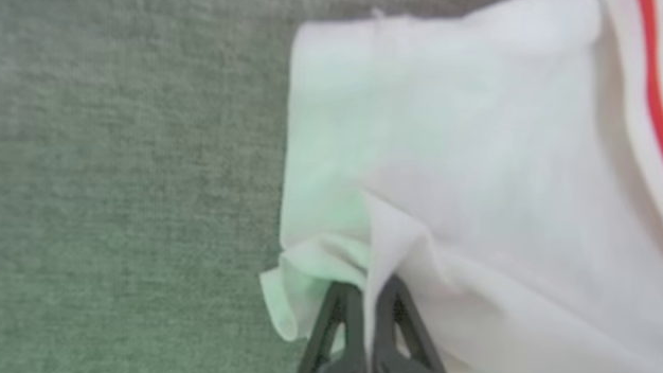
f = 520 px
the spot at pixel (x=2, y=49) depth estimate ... 8.4 cm
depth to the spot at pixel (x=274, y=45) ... 9.4 cm
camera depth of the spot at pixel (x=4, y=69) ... 8.5 cm
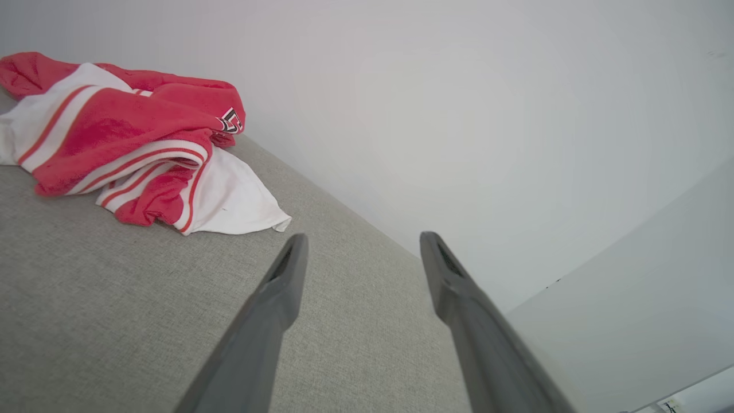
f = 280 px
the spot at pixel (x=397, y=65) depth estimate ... 50.7 cm
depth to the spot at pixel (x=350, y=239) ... 38.6 cm
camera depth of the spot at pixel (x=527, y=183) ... 63.2 cm
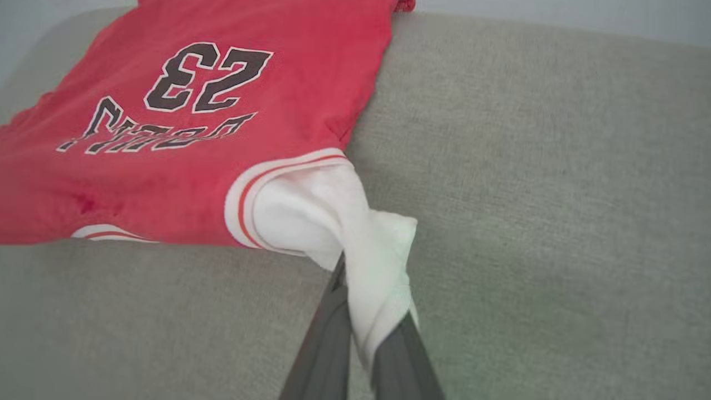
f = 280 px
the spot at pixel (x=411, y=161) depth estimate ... 19.4 cm
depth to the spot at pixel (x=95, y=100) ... 23.5 cm
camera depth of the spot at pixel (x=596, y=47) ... 21.3 cm
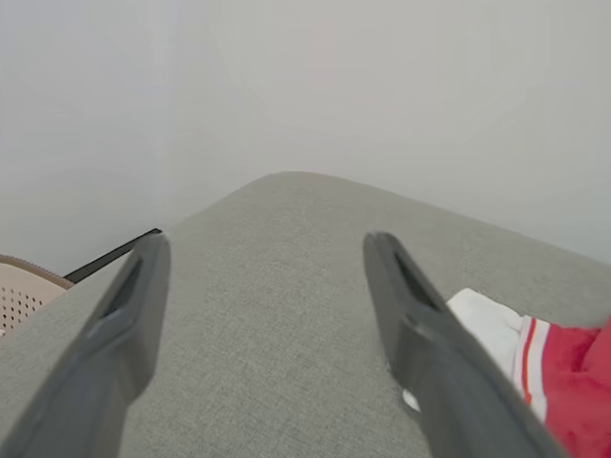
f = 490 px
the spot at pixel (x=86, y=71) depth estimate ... 70.4 cm
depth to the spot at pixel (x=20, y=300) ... 71.6 cm
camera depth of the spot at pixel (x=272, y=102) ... 75.5 cm
